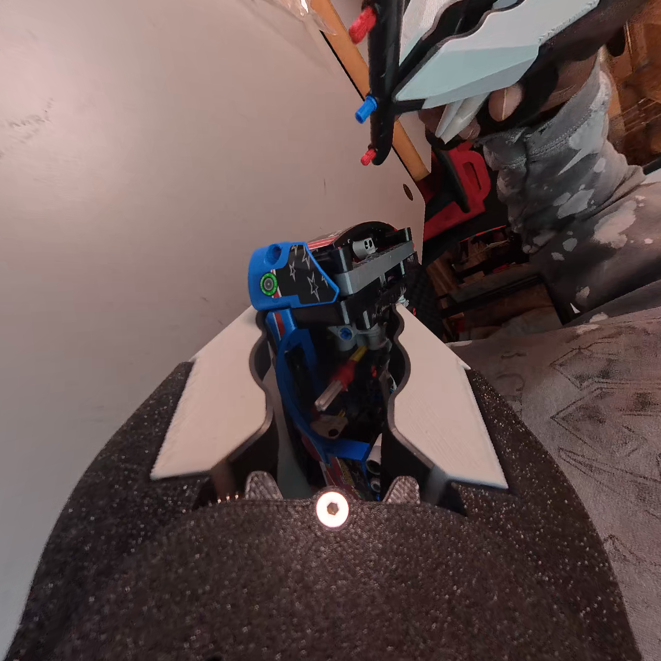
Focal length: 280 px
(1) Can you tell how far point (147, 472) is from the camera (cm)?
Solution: Estimated at 6.1 cm.
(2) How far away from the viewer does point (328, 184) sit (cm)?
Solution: 32.6 cm, roughly.
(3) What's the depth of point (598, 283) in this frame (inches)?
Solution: 12.1 in from the camera.
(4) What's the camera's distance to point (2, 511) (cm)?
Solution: Roughly 9.3 cm.
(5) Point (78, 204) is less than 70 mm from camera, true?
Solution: No.
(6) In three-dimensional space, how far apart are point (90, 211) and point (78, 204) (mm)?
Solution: Around 5 mm.
